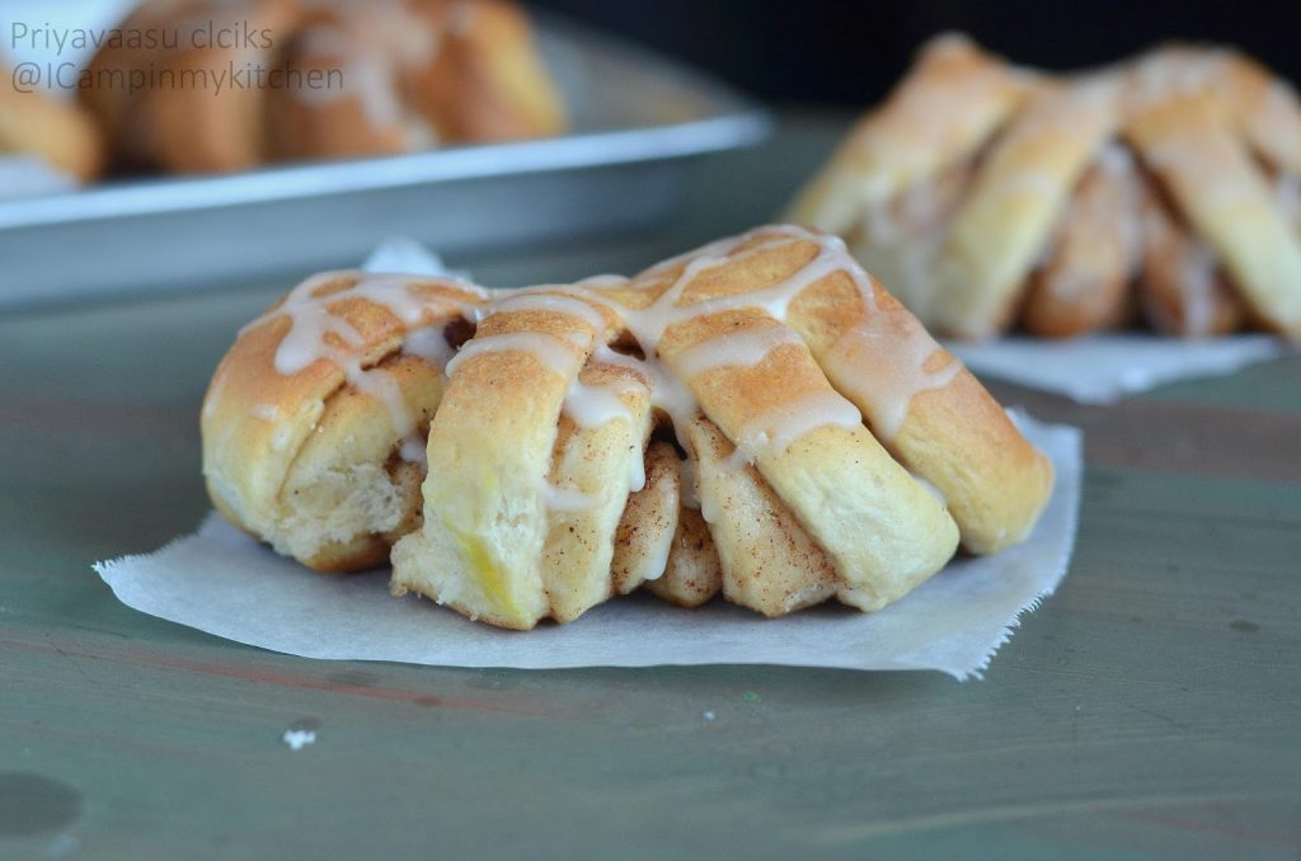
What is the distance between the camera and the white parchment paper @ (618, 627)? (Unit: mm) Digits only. 320
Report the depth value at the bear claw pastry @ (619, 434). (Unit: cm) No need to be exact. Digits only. 32
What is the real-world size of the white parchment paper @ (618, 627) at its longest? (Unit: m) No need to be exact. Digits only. 0.13
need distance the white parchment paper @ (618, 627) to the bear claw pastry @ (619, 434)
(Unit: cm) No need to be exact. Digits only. 3
